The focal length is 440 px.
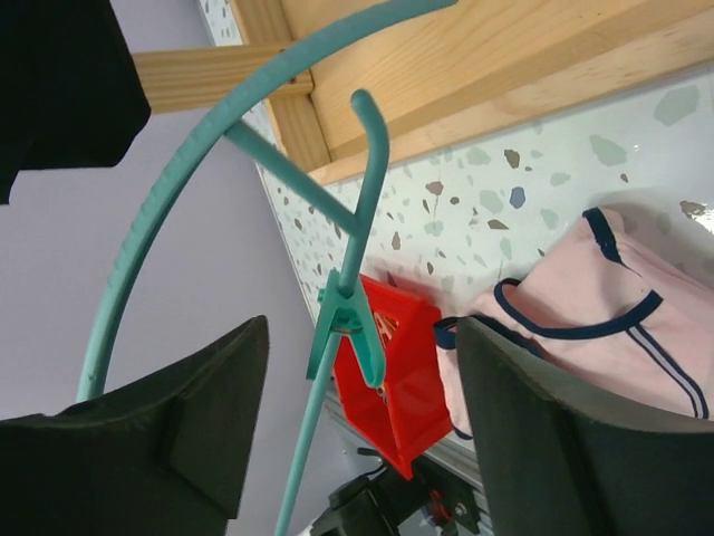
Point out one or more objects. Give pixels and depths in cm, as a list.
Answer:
- teal clip [351, 324]: 15.3 cm

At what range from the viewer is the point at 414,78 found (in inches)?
12.64

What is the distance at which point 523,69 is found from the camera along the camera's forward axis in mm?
248

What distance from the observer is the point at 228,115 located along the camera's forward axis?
0.11m

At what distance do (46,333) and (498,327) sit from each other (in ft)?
2.01

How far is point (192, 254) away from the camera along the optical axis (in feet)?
2.30

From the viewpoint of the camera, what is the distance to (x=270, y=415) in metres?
0.78

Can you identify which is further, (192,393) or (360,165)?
(360,165)

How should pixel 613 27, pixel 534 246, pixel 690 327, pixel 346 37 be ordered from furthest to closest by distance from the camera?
pixel 534 246 → pixel 690 327 → pixel 613 27 → pixel 346 37

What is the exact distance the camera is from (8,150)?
24.2 centimetres

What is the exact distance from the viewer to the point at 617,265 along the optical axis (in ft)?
0.82

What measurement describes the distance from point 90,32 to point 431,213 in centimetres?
26.1

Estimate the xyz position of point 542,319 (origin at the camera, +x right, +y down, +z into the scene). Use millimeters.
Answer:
(118, 30, 291)

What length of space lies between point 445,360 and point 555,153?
16.2 cm

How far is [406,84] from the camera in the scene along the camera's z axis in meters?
0.33

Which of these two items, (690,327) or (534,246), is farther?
(534,246)

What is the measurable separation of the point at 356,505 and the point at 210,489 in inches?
18.22

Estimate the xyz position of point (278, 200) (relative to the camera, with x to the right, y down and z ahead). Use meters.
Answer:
(-0.130, -0.110, 0.651)
